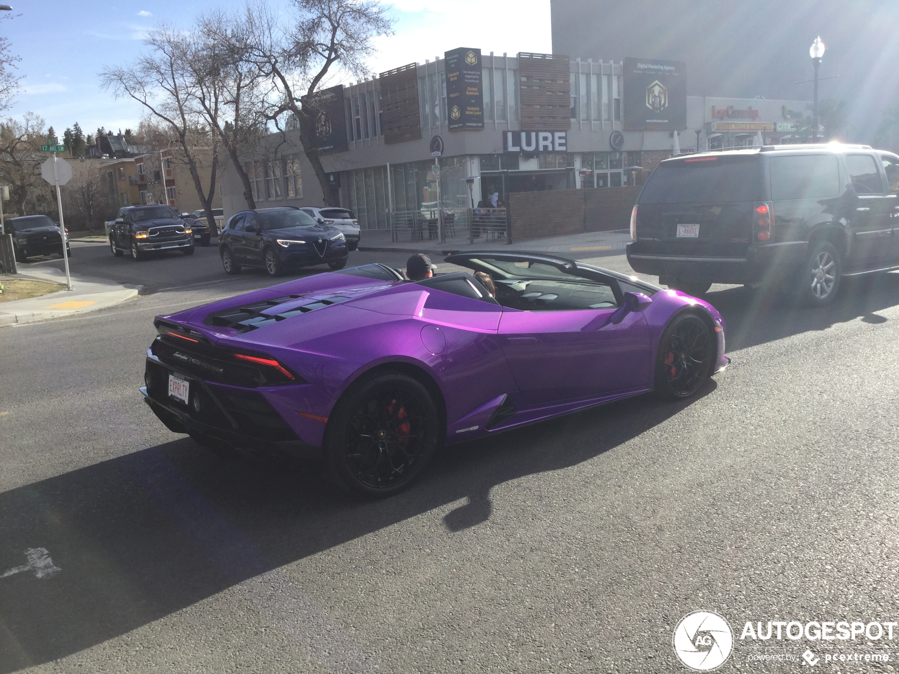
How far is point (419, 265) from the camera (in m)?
5.11
